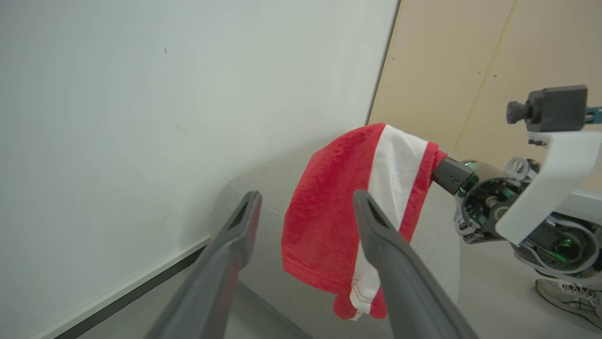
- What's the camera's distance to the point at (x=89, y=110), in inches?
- Maybe 15.2 in.
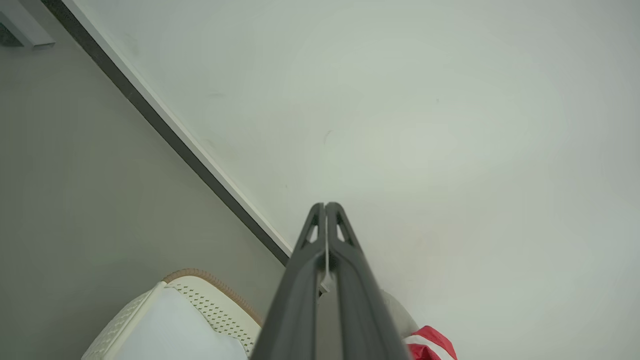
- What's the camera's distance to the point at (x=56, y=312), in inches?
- Maybe 13.2 in.
